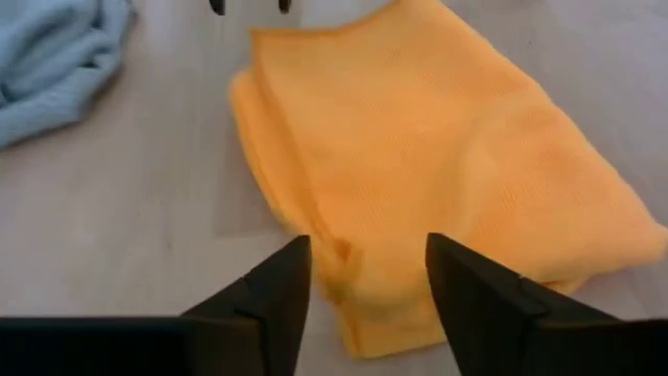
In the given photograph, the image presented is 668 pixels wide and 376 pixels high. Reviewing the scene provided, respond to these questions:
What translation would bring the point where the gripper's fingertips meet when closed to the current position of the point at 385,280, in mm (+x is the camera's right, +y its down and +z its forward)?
(9, 17, 25)

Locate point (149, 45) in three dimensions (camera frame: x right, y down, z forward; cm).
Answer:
(-14.9, -11.6, 26.8)

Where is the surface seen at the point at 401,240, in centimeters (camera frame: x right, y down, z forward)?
(2.9, 2.2, 14.8)

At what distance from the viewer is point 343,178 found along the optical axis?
0.168 metres

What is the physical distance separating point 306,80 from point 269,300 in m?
0.162

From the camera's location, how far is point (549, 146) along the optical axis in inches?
6.12

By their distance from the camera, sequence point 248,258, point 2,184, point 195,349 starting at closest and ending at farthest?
point 195,349, point 248,258, point 2,184

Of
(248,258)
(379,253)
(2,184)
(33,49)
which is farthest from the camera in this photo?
(33,49)

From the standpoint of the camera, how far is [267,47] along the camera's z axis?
21.4cm

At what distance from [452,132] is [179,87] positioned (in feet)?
0.613

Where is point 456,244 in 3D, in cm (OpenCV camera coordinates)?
(3.4, 1.5, 9.6)

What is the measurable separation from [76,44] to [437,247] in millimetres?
284

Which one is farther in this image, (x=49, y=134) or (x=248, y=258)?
(x=49, y=134)

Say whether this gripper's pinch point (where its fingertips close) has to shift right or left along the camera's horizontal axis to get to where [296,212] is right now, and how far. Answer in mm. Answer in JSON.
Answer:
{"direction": "left", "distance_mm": 29}

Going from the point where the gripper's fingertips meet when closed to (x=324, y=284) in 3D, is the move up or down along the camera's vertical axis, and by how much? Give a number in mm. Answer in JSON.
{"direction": "down", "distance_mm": 22}

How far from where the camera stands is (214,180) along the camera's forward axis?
0.191 m

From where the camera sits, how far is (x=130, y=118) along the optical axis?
0.224 meters

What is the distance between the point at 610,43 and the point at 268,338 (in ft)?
0.941

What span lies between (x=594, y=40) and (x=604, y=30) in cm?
1.4

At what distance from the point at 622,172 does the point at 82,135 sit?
318 mm

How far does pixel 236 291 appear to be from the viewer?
67 millimetres

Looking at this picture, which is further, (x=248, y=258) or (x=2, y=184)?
(x=2, y=184)

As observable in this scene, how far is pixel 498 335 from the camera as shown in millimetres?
67

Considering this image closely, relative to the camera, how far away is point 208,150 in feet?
0.667

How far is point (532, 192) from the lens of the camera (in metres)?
0.145

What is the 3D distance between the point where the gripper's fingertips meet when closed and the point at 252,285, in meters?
0.048

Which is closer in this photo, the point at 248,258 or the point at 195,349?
the point at 195,349
